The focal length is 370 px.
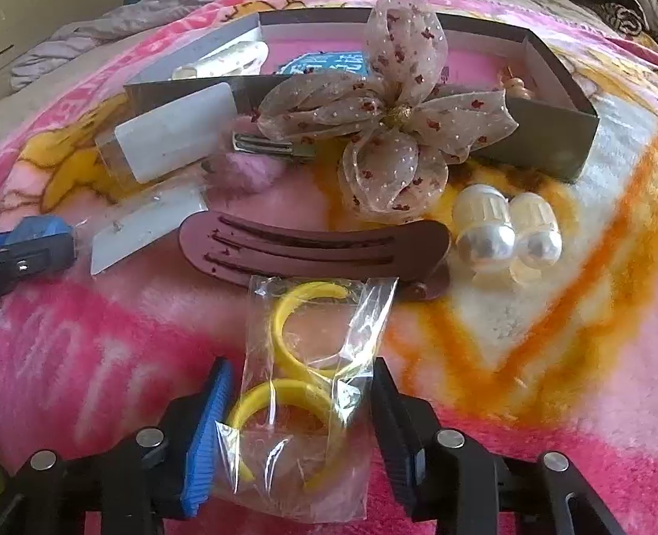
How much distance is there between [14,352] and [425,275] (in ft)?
0.652

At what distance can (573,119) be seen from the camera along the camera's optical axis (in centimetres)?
14.4

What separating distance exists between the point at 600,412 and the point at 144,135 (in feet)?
0.809

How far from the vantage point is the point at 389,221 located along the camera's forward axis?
153 mm

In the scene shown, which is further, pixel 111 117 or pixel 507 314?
pixel 111 117

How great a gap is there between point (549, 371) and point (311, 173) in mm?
139

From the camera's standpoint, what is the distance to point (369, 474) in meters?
0.098

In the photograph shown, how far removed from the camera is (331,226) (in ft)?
0.524

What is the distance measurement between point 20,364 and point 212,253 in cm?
12.0

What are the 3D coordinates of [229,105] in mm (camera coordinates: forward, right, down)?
(188, -55, -92)

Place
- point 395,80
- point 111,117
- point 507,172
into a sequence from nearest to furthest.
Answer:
point 395,80
point 507,172
point 111,117

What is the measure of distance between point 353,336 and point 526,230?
76 millimetres

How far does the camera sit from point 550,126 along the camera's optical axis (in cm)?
15.2

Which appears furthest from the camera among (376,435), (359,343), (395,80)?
(395,80)

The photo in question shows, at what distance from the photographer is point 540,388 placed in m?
0.110

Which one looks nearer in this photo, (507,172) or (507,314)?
(507,314)

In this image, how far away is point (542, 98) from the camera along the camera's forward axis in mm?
233

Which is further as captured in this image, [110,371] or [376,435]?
[110,371]

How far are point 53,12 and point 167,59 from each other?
8.214 feet

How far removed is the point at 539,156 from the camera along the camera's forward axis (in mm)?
168

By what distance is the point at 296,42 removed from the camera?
34.4cm

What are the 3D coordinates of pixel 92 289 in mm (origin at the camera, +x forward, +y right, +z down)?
(151, -113, 10)

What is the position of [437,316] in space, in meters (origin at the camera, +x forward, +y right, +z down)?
(0.134, 0.041, 0.018)
